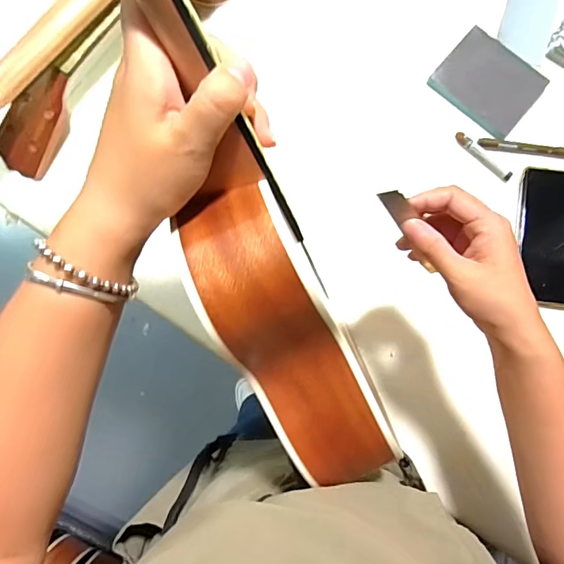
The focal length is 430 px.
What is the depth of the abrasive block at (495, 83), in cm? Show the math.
Edges: (449, 53), (526, 113)
Actual size across the line of sight ≈ 12.1 cm
Size in the image = √((526 − 449)² + (113 − 53)²) = 98 px
Depth = focal length × actual size / size in the image = 430 × 12.1 / 98 = 53.1 cm
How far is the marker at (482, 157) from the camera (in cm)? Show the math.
Edges: (455, 134), (509, 179)
Actual size across the line of sight ≈ 8.6 cm
Size in the image = √((509 − 455)² + (179 − 134)²) = 70 px
Depth = focal length × actual size / size in the image = 430 × 8.6 / 70 = 52.8 cm
